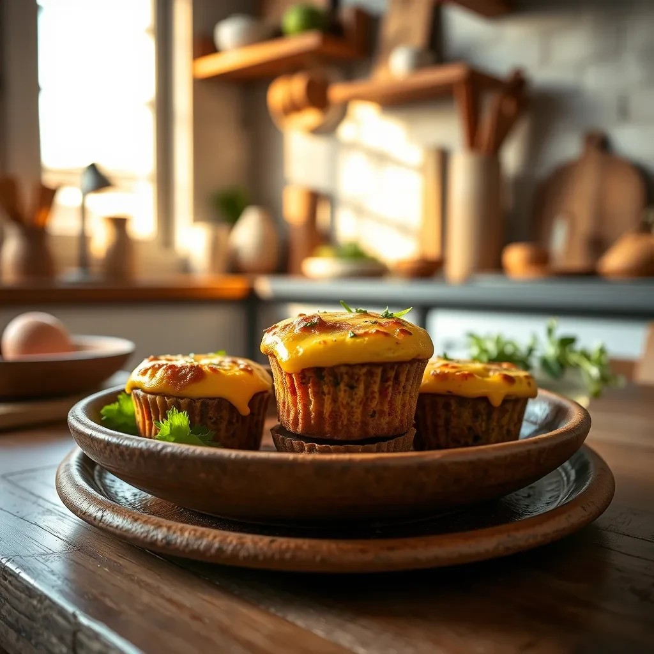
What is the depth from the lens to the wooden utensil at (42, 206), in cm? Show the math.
Edge pixels: (46, 185), (36, 228)
Actual size parallel to the image plane ≈ 16.6 cm
Size in pixels = √((46 - 36)² + (228 - 185)²) = 44 px
Focal length ≈ 720 px
Distance from the camera = focal length · actual size / size in pixels = 720 · 16.6 / 44 = 271.6 cm
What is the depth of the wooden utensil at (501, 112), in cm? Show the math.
Edge pixels: (523, 72), (474, 150)
Actual size parallel to the image plane ≈ 36.6 cm
Size in pixels = √((523 - 474)² + (150 - 72)²) = 92 px
Distance from the camera = focal length · actual size / size in pixels = 720 · 36.6 / 92 = 286.4 cm
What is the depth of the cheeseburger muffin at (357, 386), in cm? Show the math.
Edge pixels: (259, 349), (433, 349)
Actual size parallel to the image plane ≈ 15.6 cm
Size in pixels = 433 - 259 = 174 px
Distance from the camera = focal length · actual size / size in pixels = 720 · 15.6 / 174 = 64.6 cm
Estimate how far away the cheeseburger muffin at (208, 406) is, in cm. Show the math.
Edge pixels: (124, 388), (268, 407)
Actual size parallel to the image plane ≈ 13.5 cm
Size in pixels = √((268 - 124)² + (407 - 388)²) = 145 px
Distance from the camera = focal length · actual size / size in pixels = 720 · 13.5 / 145 = 67.0 cm
